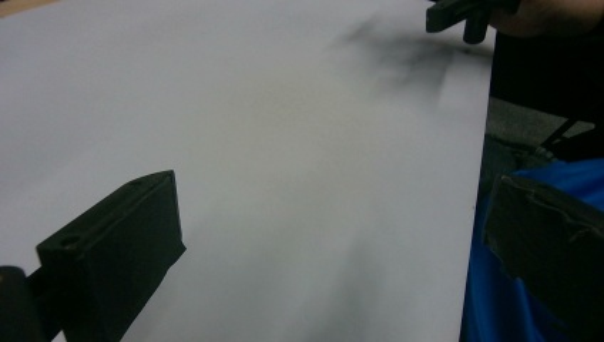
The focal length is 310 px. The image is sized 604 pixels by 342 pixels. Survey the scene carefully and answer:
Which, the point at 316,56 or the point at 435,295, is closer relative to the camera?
the point at 435,295

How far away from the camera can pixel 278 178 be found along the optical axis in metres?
0.221

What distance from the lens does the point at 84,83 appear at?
273 mm

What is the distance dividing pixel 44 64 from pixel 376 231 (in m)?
0.332

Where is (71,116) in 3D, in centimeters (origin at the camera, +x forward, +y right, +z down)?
(24.4, -18.3, -4.4)

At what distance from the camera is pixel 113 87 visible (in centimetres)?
27.3

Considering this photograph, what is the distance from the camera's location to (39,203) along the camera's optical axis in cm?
18.9

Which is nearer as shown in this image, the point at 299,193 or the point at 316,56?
the point at 299,193

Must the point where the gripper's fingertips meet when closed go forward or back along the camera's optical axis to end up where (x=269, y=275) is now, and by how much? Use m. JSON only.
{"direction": "forward", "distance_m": 0.059}

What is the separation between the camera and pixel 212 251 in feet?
0.587

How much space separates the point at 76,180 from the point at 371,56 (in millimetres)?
307

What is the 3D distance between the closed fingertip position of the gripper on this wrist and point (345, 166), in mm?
124

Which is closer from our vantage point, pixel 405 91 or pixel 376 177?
pixel 376 177

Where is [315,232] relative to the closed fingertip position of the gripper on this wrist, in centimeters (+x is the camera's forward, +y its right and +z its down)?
(8.0, -0.1, 3.1)

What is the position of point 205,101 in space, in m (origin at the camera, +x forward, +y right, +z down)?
(0.272, -0.085, -0.061)

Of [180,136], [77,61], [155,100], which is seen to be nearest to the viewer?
[180,136]

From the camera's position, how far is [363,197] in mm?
216

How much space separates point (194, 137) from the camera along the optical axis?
24.1cm

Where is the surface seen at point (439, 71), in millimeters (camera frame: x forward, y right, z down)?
(344, 153, -111)

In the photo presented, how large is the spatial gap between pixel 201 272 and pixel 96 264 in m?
0.118

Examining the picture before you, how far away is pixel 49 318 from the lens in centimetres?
5.7

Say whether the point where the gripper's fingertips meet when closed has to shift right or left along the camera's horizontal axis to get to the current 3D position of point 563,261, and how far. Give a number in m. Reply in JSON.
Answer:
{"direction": "right", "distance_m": 0.046}

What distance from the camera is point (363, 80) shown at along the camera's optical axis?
1.043 feet

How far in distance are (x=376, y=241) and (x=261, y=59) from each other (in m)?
0.230

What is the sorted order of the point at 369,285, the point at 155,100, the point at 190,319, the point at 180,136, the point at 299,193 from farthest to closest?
1. the point at 155,100
2. the point at 180,136
3. the point at 299,193
4. the point at 369,285
5. the point at 190,319

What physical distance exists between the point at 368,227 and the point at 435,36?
0.325 m

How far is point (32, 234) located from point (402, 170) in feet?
0.795
